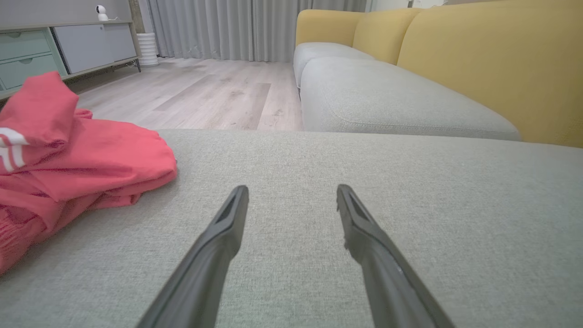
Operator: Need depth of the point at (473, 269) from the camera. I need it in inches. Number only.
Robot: 6.7
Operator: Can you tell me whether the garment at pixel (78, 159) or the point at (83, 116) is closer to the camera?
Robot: garment at pixel (78, 159)
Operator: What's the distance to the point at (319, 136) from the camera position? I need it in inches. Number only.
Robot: 14.9
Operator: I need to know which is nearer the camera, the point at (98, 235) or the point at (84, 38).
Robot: point at (98, 235)
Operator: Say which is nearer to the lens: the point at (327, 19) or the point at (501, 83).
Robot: point at (501, 83)
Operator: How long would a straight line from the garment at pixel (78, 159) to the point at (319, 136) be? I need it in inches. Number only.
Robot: 12.0
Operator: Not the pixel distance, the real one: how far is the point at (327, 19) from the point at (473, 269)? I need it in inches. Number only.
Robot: 108.3
